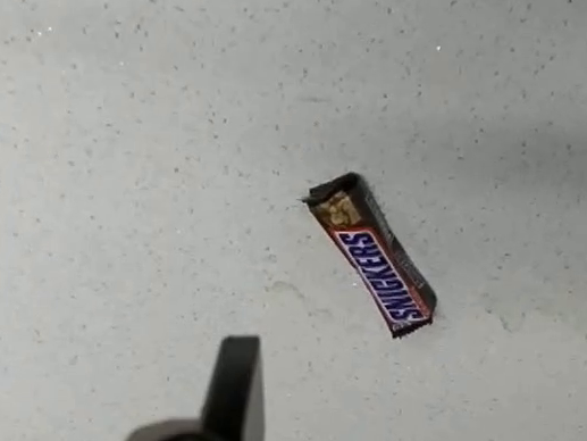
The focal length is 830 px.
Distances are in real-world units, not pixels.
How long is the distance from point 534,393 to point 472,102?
21.6 centimetres

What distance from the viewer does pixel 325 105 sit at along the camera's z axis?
18.65 inches

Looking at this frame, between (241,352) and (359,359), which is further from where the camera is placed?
(359,359)

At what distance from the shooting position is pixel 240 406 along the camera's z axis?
0.129m

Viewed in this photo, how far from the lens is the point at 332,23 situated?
0.450 m

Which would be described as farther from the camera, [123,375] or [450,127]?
[123,375]

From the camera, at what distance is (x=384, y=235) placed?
0.497 metres

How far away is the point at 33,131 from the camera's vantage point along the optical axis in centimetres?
51.2

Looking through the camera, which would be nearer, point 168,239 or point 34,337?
point 168,239

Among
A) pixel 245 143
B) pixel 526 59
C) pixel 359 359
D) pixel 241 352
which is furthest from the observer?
pixel 359 359

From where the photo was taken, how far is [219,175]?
0.507 m

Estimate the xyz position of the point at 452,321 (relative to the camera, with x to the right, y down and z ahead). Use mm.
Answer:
(104, 66, 536)

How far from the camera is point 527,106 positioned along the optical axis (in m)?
0.455

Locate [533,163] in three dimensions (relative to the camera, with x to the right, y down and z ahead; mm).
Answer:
(136, -32, 472)

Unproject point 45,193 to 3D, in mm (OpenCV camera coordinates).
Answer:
(-155, -16, 533)

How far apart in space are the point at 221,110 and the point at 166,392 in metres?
0.227

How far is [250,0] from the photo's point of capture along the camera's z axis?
0.451 m

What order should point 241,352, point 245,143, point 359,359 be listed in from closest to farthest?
point 241,352, point 245,143, point 359,359

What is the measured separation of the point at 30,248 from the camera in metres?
0.557

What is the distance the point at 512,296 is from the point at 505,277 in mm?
15

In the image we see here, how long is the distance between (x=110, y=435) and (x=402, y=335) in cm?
25.3

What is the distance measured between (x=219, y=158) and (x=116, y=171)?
0.218 ft

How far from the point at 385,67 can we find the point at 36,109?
0.207 meters
